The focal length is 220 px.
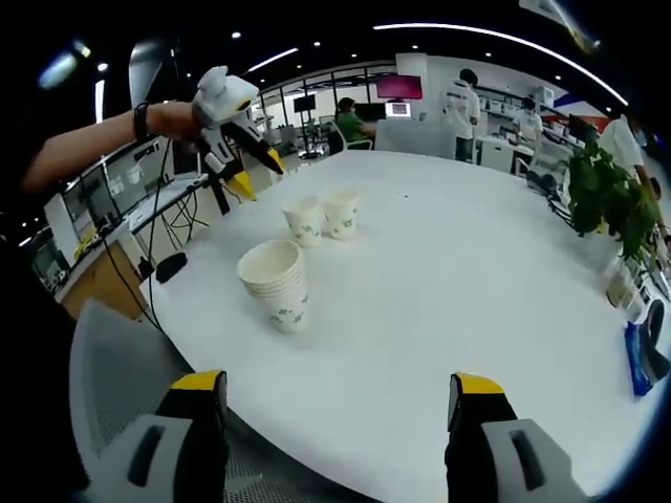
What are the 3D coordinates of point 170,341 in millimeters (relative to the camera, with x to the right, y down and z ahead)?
(-292, 131, 288)

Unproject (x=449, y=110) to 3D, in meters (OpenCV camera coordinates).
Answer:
(1.125, -1.571, 1.598)

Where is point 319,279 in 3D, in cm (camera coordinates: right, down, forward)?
(-3.0, 2.1, 35.8)

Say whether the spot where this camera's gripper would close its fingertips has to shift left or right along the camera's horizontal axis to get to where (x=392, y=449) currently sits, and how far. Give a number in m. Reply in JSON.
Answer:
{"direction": "right", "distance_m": 0.043}

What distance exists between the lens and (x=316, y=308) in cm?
31.2

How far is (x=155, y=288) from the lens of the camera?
396mm

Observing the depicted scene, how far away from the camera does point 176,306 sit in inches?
13.53

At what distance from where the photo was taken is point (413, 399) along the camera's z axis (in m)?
0.195

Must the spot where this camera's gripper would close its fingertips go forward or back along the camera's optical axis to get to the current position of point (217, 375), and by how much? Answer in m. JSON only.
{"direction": "back", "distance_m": 0.040}

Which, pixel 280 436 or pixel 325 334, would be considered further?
pixel 325 334

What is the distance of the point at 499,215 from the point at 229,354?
2.195 feet

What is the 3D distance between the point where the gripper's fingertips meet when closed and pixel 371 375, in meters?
0.123

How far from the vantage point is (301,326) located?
281 mm

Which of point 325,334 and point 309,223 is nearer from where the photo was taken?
point 325,334

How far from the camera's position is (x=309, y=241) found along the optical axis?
41.6cm

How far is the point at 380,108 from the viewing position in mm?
3325

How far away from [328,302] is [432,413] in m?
0.207

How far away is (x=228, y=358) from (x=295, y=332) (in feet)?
0.340

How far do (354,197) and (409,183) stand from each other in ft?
1.174

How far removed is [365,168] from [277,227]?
1.632 feet

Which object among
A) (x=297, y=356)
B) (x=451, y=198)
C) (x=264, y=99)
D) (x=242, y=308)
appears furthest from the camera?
(x=264, y=99)

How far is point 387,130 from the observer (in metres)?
0.986

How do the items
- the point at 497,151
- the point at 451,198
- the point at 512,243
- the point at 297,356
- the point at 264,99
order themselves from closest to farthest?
the point at 297,356 → the point at 512,243 → the point at 451,198 → the point at 497,151 → the point at 264,99

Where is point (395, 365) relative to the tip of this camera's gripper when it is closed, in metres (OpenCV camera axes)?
(0.056, 0.059, 0.104)

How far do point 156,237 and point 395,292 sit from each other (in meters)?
2.427

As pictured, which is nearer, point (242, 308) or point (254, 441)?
point (254, 441)

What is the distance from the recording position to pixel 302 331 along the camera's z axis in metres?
0.283
